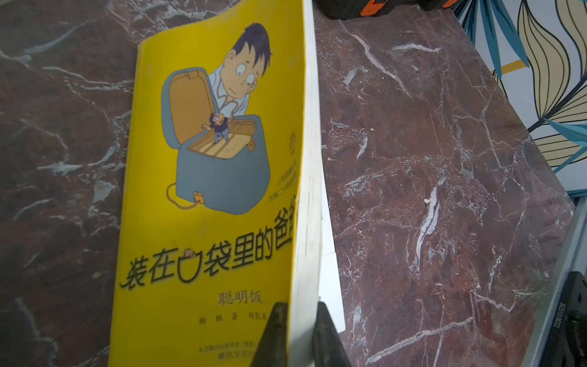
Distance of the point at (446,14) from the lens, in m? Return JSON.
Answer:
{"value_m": 0.428}
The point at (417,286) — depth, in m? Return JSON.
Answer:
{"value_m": 0.221}
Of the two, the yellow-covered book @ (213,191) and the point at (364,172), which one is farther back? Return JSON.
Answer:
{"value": "point at (364,172)"}
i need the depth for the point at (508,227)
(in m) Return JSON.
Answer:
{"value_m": 0.309}
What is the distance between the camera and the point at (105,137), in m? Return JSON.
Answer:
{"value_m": 0.158}
